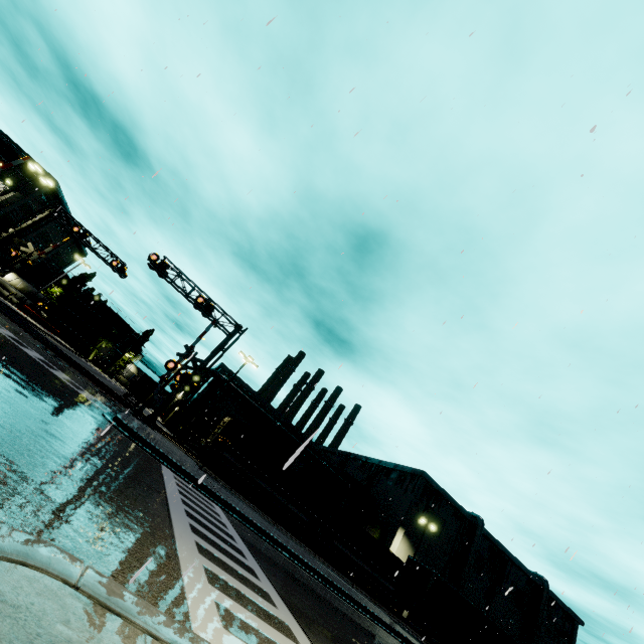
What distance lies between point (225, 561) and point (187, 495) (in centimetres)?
427

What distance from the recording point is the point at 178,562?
4.43 metres

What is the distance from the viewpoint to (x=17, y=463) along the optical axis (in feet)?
12.0

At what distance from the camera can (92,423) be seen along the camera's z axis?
30.2 feet

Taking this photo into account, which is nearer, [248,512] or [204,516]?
[204,516]

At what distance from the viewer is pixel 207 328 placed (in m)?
21.9

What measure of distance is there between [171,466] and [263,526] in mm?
5256

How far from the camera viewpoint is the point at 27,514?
290 cm

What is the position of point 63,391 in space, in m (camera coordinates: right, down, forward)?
(-8.52, 2.31, 10.62)

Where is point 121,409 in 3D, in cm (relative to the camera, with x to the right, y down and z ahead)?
(-1268, 550, 2034)

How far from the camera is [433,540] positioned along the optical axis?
44375 mm

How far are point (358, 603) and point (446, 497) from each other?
3683cm

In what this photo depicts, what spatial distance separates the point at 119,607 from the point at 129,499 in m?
4.01

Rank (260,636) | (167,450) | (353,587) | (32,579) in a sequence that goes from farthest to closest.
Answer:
(353,587) > (167,450) > (260,636) > (32,579)

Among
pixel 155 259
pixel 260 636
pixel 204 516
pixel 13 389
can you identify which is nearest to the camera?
pixel 260 636

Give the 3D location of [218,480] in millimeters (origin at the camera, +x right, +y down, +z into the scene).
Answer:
(-7097, 10905, 22156)

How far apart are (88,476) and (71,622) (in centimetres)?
403

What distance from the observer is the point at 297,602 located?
24.3ft

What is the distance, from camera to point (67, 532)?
3111 mm

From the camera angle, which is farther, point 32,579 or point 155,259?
point 155,259

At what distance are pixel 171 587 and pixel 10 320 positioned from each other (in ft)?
76.7

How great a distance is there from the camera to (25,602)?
5.31ft
